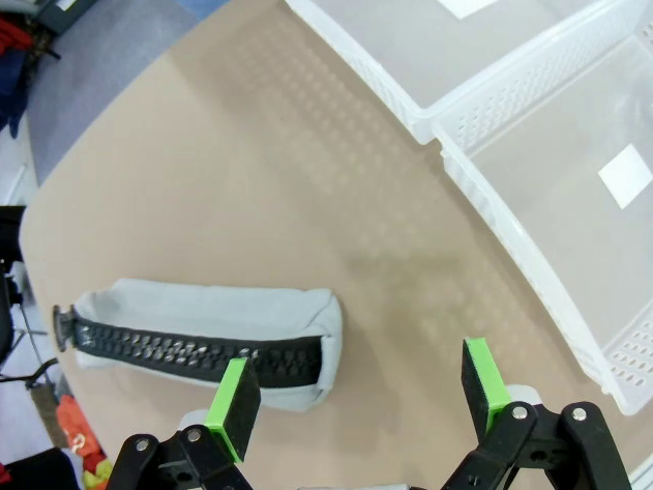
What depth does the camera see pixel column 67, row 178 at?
35.6 cm
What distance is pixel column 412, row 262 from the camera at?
26.6 cm
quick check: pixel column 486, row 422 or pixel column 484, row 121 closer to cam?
pixel column 486, row 422
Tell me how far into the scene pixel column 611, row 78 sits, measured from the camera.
24.0 cm
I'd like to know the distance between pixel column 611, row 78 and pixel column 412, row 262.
24.9 cm
